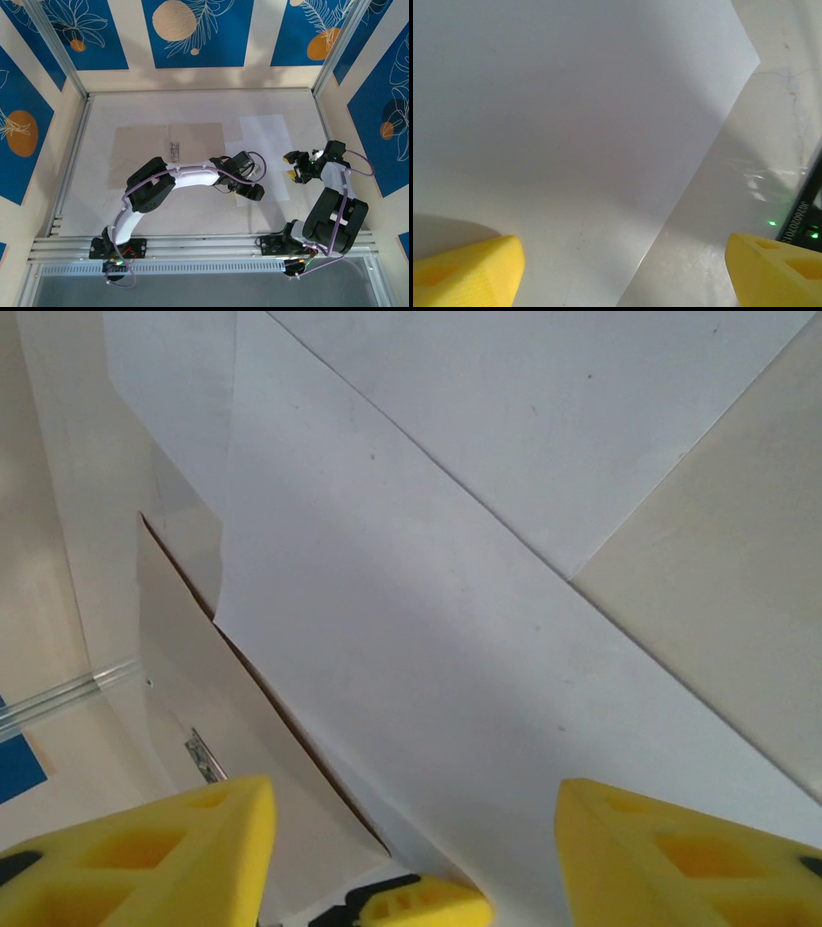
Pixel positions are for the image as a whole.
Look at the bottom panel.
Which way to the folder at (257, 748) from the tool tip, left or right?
Left, no doubt.
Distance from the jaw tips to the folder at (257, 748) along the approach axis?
The folder at (257, 748): 23.7 centimeters.
